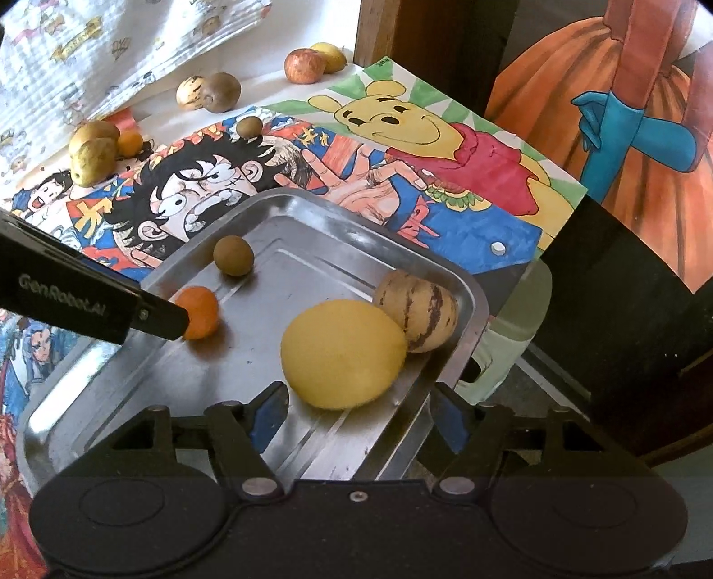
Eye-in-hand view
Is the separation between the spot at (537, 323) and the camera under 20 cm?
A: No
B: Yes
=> A
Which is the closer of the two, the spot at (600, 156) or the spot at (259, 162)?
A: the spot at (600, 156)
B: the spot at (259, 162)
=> B
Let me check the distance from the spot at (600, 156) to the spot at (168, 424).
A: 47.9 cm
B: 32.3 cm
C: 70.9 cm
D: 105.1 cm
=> C
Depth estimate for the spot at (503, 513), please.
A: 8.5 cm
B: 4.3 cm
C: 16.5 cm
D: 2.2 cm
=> B
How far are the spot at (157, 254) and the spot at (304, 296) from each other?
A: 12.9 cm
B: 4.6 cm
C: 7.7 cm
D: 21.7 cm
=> A
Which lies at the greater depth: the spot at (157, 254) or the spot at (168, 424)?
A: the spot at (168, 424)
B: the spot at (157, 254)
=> B
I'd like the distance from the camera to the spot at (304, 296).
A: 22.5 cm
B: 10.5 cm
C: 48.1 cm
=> A
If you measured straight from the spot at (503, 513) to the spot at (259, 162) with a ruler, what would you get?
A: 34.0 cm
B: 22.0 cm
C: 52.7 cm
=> A
